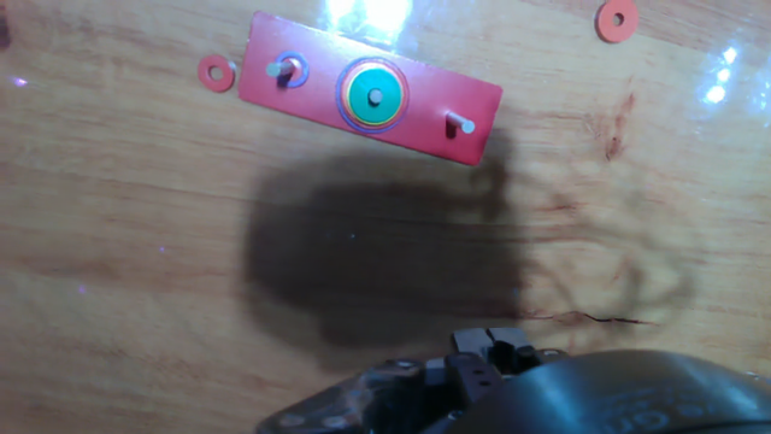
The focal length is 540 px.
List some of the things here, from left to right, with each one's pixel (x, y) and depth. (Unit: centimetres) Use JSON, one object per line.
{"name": "orange ring", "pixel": [204, 68], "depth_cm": 37.7}
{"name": "green ring", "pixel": [381, 78], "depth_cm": 34.7}
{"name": "red peg board", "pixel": [435, 92], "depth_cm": 39.0}

